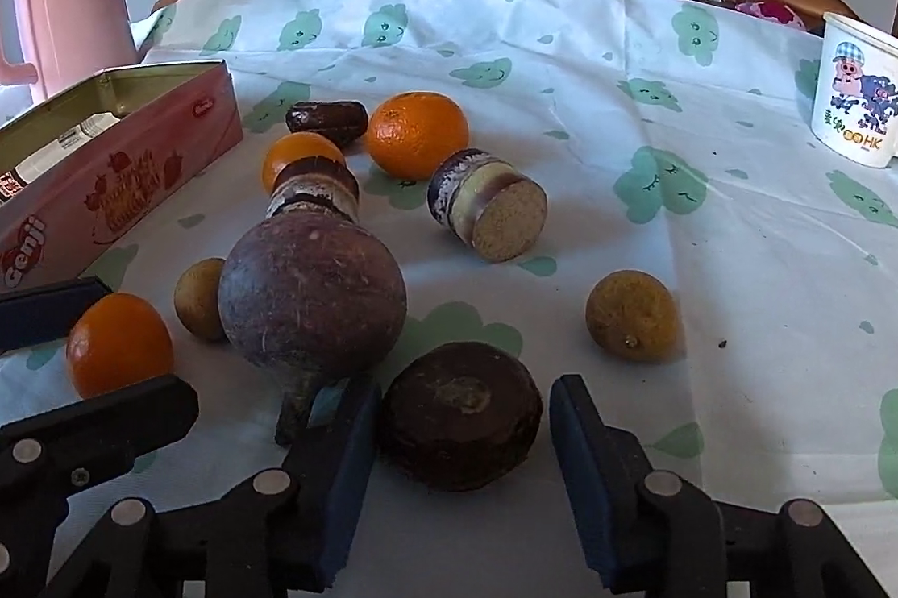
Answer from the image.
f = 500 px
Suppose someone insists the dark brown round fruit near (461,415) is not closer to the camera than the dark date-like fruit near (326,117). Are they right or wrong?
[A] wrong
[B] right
A
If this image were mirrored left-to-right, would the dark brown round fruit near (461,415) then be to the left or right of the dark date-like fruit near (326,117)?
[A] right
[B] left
B
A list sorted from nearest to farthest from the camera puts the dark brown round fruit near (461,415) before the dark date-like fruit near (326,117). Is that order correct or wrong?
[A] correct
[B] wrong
A
